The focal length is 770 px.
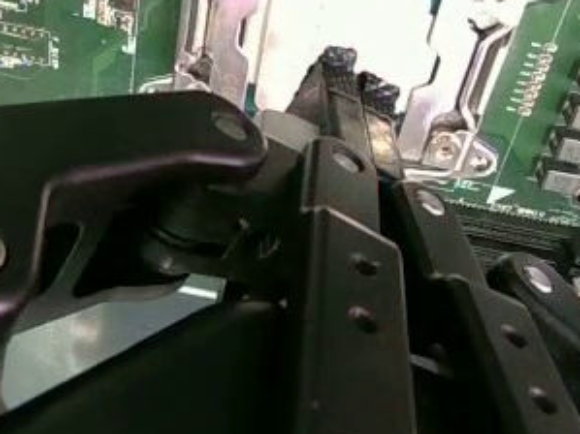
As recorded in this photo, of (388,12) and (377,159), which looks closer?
(377,159)

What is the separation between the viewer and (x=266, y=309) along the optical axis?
9.0 cm

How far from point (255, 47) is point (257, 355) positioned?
12.7cm

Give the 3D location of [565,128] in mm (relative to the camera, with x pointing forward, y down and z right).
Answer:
(207, -24, 74)

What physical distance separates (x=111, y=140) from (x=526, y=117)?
144 mm

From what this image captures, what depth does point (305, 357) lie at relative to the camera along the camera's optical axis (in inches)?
2.92

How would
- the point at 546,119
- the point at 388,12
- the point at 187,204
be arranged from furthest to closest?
the point at 546,119 → the point at 388,12 → the point at 187,204

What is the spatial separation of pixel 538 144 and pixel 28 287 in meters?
0.17

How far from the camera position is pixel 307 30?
19.1cm

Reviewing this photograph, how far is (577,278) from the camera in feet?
0.74

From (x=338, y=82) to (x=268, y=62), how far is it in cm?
4.6

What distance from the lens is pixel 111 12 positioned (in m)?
0.20

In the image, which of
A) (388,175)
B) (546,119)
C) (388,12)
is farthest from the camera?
(546,119)

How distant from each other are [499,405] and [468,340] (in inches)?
0.46

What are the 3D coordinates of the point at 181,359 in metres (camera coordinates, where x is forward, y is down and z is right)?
(0.078, 0.014, -0.011)

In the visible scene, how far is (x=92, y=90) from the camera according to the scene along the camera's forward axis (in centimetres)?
21.6

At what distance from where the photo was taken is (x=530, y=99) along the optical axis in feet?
0.67

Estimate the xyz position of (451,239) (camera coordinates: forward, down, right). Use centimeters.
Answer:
(11.7, 0.3, 2.4)

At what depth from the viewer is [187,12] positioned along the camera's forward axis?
0.19 meters

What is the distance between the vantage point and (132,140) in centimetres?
9.8

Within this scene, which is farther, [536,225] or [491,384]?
[536,225]

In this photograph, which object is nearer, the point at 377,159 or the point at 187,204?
the point at 187,204
